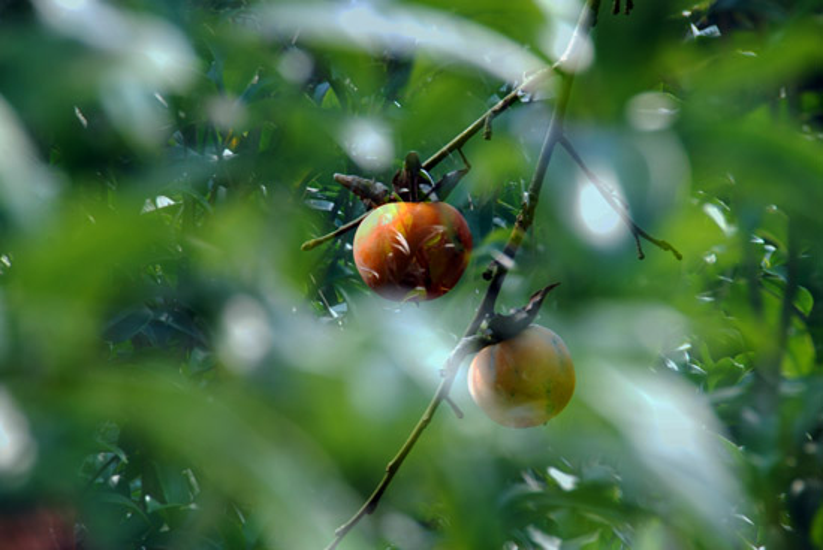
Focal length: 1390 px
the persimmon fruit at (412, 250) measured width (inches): 1.8
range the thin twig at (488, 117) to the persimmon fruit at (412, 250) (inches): 3.5
